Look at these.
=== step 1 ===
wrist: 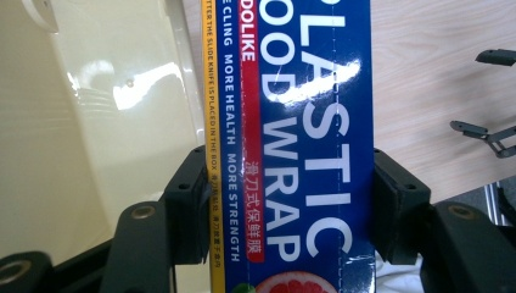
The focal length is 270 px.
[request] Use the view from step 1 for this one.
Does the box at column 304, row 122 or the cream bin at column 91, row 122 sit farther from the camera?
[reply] cream bin
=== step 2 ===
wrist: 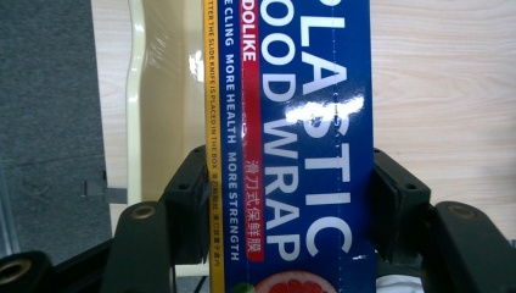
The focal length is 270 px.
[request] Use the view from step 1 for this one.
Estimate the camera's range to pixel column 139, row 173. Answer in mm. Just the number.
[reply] 336
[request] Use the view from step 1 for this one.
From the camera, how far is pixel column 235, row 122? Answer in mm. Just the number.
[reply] 82
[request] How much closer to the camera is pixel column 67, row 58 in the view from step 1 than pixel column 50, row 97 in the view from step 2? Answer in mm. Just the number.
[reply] 581
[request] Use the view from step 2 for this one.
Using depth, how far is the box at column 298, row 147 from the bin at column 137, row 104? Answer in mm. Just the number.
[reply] 151
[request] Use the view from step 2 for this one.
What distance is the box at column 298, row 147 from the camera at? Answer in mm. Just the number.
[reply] 82
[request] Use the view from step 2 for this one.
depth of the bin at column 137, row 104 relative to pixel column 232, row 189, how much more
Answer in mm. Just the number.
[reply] 109
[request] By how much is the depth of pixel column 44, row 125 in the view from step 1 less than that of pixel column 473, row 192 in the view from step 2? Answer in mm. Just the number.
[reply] 157
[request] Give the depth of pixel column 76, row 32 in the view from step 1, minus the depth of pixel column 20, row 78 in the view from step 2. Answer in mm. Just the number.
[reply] -564
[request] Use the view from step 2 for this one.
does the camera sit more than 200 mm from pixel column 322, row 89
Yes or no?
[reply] No
